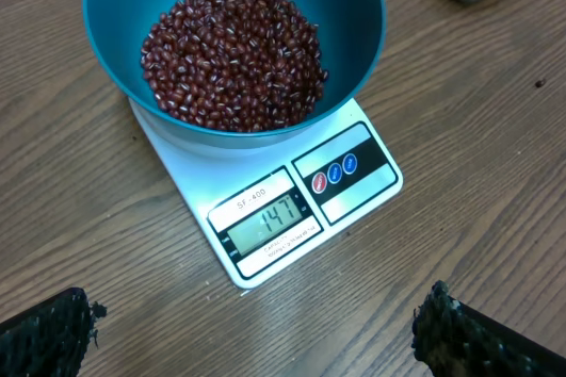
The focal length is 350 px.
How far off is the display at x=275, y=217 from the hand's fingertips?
The fingertips are 6.0 inches from the display at x=275, y=217.
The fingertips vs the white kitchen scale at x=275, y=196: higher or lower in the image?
The fingertips are lower in the image.
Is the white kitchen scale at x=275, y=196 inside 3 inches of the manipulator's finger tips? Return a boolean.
false
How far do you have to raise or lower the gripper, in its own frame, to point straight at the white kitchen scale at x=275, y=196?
The up/down offset of the white kitchen scale at x=275, y=196 from the tool axis, in the gripper's frame, is 1.7 inches down.
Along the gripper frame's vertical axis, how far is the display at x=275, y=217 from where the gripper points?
The up/down offset of the display at x=275, y=217 from the tool axis, in the gripper frame, is 2.2 inches down.
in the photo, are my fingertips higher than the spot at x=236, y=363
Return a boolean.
True.
